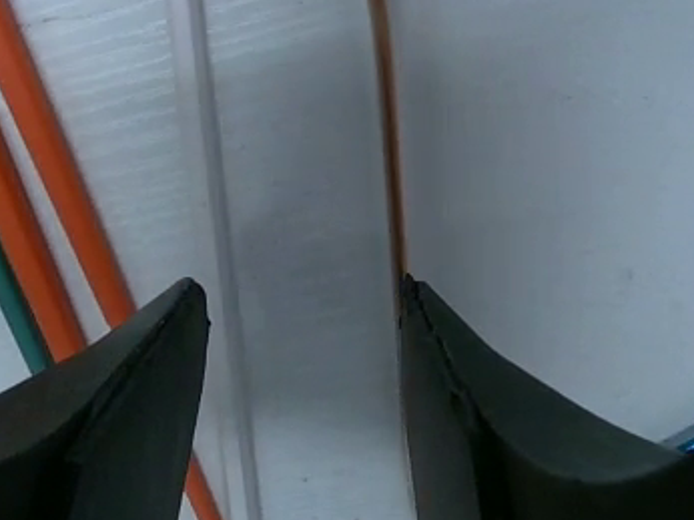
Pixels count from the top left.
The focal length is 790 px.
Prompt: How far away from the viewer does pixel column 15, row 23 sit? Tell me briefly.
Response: About 14.3 centimetres.

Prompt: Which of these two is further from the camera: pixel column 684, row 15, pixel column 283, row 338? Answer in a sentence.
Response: I'd go with pixel column 283, row 338.

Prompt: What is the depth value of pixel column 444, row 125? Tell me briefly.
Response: Approximately 15.8 centimetres.

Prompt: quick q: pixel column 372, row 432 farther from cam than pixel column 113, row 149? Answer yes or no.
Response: yes

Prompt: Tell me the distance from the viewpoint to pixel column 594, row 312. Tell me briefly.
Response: Estimated at 18.3 centimetres.

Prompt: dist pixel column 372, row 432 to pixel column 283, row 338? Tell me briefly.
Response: Looks like 3.6 centimetres.

